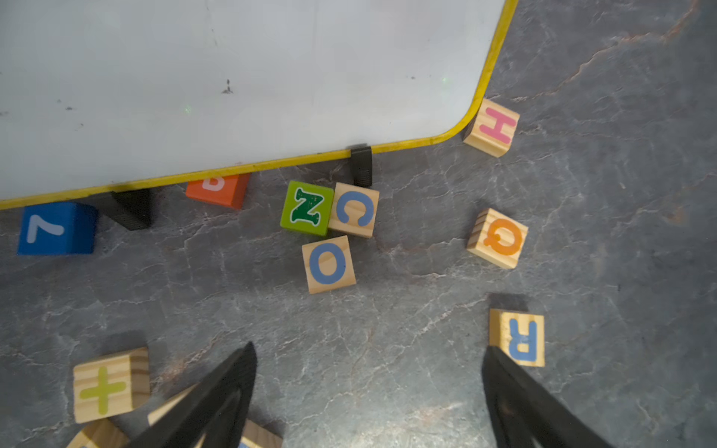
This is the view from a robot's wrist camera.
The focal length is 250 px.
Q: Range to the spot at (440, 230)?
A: 183 mm
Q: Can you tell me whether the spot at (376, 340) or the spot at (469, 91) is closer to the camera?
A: The spot at (469, 91)
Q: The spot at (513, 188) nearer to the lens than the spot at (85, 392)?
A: No
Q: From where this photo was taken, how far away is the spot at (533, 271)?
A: 184 mm
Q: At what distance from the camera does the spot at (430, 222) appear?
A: 184 mm
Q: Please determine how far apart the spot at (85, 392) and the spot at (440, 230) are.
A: 232 mm
